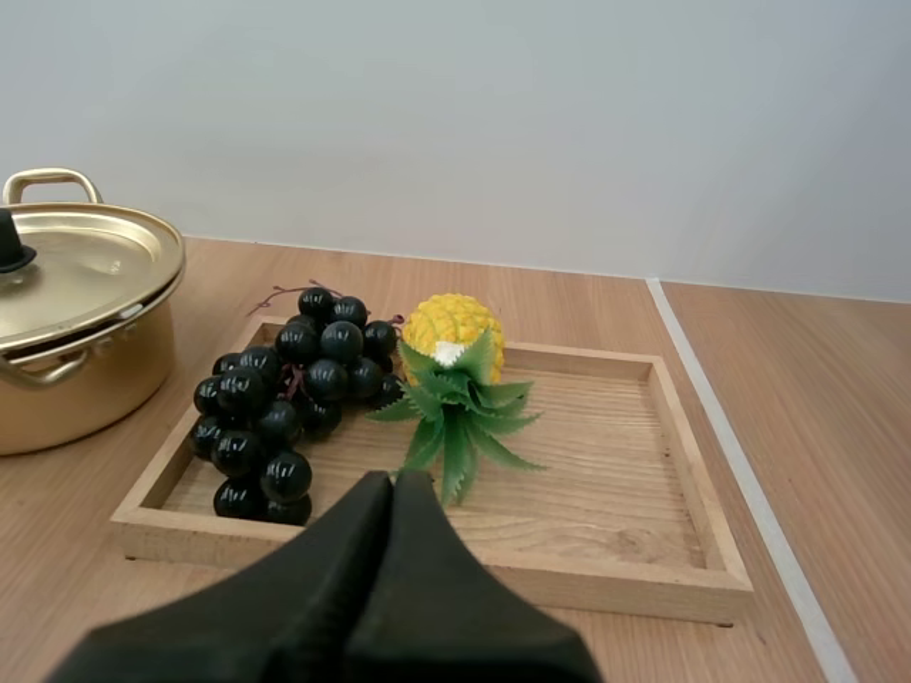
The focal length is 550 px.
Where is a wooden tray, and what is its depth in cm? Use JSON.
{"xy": [618, 530], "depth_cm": 25.6}
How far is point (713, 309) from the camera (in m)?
0.450
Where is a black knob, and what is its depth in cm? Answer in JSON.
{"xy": [17, 255], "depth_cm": 27.8}
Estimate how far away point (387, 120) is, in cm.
42.3
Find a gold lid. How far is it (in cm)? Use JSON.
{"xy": [106, 256], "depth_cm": 30.8}
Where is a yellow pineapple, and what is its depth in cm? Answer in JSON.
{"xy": [444, 326], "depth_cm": 28.2}
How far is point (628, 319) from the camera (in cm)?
42.9
